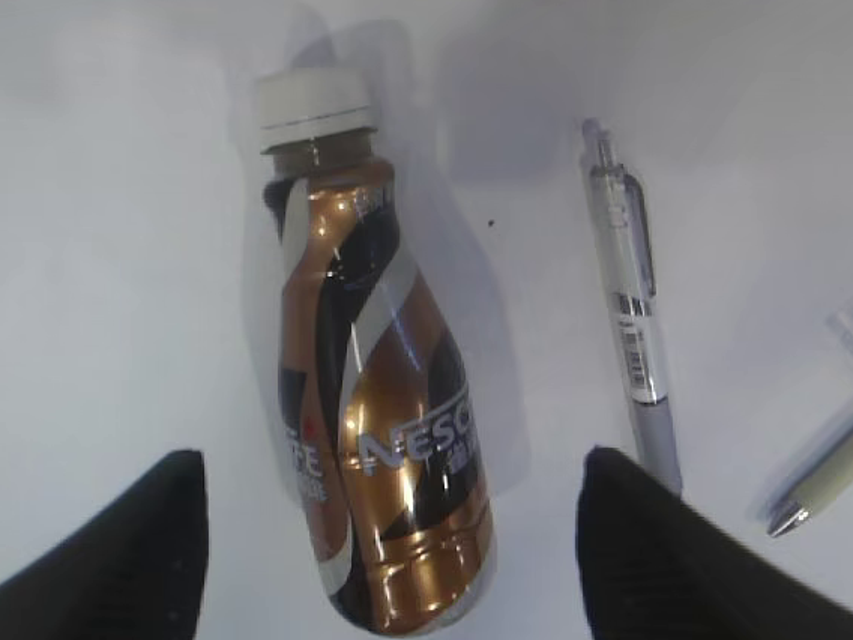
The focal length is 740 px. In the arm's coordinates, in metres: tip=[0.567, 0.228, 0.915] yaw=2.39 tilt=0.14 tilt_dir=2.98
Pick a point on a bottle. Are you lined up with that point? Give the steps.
Bottle: at (374, 398)
Where the gripper would land: (355, 341)
Offset right in the image: about 0.005 m
Offset up in the image: about -0.014 m
Image right, in the arm's axes = (cos(yaw), sin(yaw)) = (cos(2.39), sin(2.39)) = (-0.731, 0.683)
Image up, in the arm's axes = (-sin(yaw), cos(yaw)) = (-0.683, -0.731)
Move = offset right * image right + offset up * image up = 0.005 * (-0.731, 0.683) + (-0.014) * (-0.683, -0.731) = (0.006, 0.014) m
Goal = tip + move = (0.567, 0.228) + (0.006, 0.014) = (0.573, 0.242) m
Distance to move = sqrt(0.006^2 + 0.014^2) = 0.015 m
Lined up (within 0.02 m)? 0.015 < 0.02, so yes
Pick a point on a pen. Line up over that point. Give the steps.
Pen: at (617, 211)
Where the gripper would land: (355, 341)
Offset right in the image: about 0.089 m
Offset up in the image: about 0.028 m
Image right, in the arm's axes = (cos(yaw), sin(yaw)) = (cos(2.39), sin(2.39)) = (-0.731, 0.683)
Image up, in the arm's axes = (-sin(yaw), cos(yaw)) = (-0.683, -0.731)
Move = offset right * image right + offset up * image up = 0.089 * (-0.731, 0.683) + 0.028 * (-0.683, -0.731) = (-0.084, 0.040) m
Goal = tip + move = (0.567, 0.228) + (-0.084, 0.040) = (0.483, 0.268) m
Distance to move = sqrt((-0.084)^2 + 0.040^2) = 0.093 m
Lined up before the move (within 0.02 m)? 0.093 >= 0.02, so no
